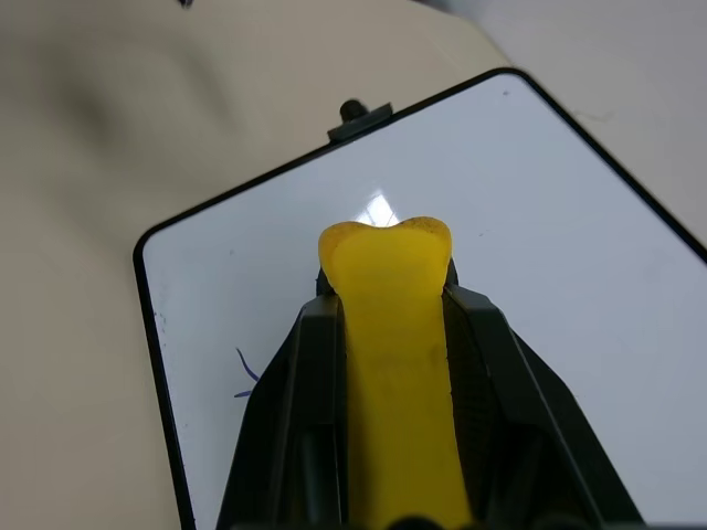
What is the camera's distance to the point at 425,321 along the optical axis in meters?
0.09

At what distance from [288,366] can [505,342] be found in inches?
1.46

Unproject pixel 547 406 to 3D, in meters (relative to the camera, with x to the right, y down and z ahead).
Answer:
(0.029, 0.021, 0.063)

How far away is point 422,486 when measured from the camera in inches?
3.06

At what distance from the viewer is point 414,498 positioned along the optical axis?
0.254ft

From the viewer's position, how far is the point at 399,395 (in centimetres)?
8.5

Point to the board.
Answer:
[574,277]

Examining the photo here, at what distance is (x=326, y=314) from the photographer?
0.09 metres

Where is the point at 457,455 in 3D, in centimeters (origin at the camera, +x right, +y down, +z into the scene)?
(2.0, 3.5, 8.0)

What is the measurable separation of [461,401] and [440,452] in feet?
0.04

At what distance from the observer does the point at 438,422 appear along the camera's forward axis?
82 mm

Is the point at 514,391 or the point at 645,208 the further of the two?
the point at 645,208

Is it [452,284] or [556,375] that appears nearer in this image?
[556,375]

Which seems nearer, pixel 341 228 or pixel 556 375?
pixel 556 375

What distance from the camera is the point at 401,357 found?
0.290ft

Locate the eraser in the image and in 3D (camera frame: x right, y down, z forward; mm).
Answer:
[397, 366], at (10, 20, 87)

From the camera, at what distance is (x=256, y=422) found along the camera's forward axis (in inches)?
2.55

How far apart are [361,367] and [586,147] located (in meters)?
0.12

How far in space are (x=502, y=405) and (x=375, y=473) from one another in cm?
3.1
